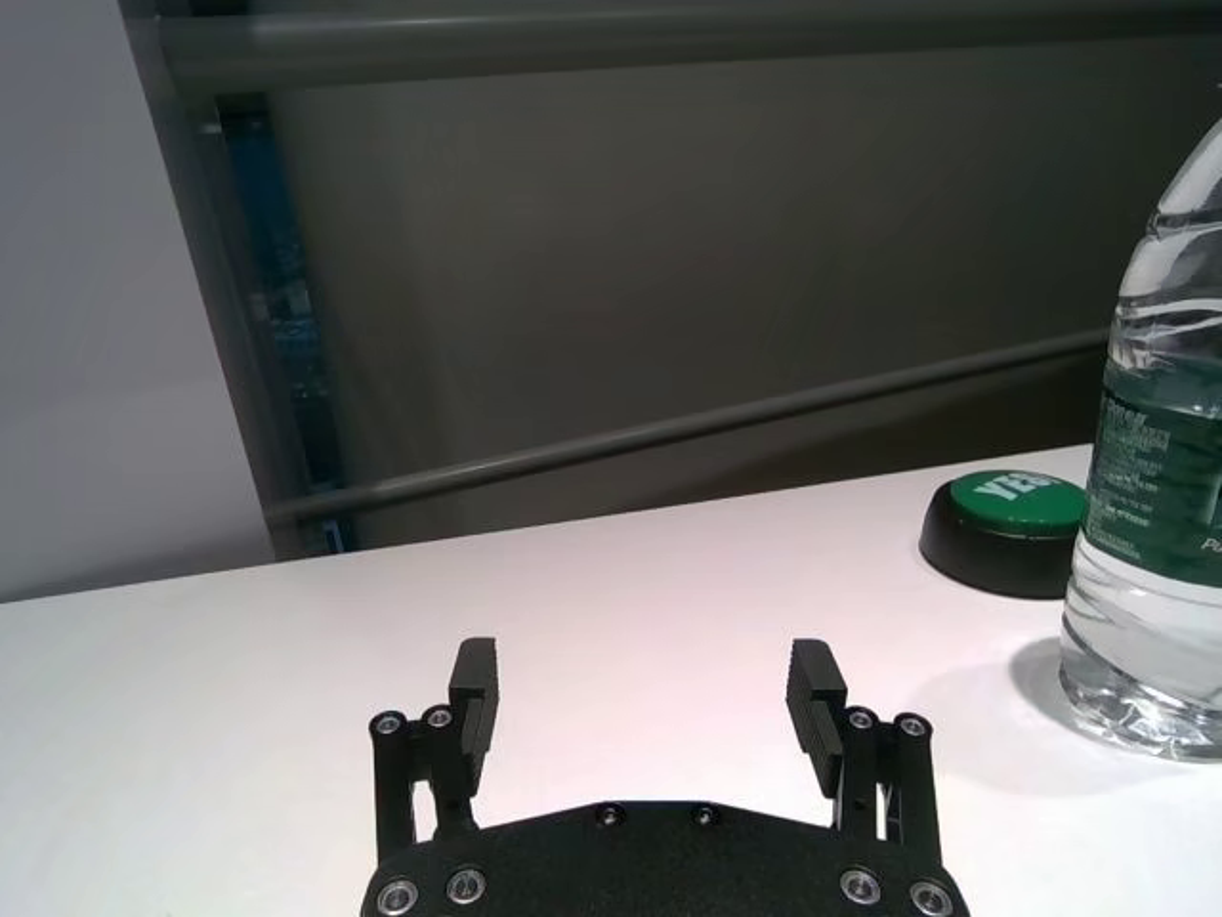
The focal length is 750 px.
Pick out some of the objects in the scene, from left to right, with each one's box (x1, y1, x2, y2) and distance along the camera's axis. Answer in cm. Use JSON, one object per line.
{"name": "green and black button", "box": [920, 470, 1086, 598], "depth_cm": 35.2}
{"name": "clear plastic water bottle", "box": [1062, 122, 1222, 758], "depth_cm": 24.3}

